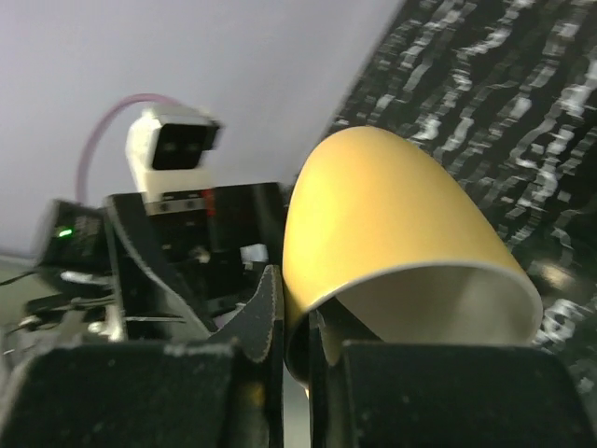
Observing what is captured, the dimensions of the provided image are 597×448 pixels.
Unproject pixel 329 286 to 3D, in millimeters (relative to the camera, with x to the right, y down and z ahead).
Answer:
(7, 15, 96)

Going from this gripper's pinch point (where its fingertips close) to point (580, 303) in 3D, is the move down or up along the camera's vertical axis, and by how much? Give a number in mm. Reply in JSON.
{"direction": "down", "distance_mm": 57}

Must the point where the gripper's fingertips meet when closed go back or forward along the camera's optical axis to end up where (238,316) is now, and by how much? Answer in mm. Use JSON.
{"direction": "back", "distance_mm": 56}

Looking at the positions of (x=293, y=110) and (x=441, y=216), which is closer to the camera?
(x=441, y=216)

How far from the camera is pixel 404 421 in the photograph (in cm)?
3.1

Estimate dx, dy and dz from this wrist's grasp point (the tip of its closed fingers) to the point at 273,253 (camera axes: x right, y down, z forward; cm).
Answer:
(-2.0, 0.0, 12.8)

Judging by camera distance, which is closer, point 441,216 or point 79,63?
point 441,216

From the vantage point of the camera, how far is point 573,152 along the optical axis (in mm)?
401

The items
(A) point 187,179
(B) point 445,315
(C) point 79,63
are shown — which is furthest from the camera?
(C) point 79,63

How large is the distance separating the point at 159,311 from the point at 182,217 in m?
0.077

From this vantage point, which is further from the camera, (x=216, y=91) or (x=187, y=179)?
(x=216, y=91)

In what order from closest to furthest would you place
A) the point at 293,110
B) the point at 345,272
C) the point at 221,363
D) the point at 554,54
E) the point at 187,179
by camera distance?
the point at 221,363 → the point at 345,272 → the point at 187,179 → the point at 554,54 → the point at 293,110

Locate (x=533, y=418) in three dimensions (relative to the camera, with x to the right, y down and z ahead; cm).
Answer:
(1.9, 1.6, 2.9)

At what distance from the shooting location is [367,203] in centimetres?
11.1

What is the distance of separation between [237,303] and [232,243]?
0.155 ft

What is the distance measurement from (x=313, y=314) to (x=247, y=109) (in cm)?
70.3

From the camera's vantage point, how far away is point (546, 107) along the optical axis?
0.435 meters

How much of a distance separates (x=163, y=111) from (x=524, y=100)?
0.438m

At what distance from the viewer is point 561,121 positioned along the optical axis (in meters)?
0.418

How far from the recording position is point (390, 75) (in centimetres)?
65.3

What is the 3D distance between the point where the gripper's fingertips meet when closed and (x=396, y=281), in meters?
0.048

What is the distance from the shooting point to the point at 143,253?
0.686 ft

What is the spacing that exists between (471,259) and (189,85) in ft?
2.243

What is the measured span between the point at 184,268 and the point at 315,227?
0.161m

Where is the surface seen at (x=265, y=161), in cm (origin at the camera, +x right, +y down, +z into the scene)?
(-8.3, -15.1, 82.4)

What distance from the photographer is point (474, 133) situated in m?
0.500

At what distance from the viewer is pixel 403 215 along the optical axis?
104mm
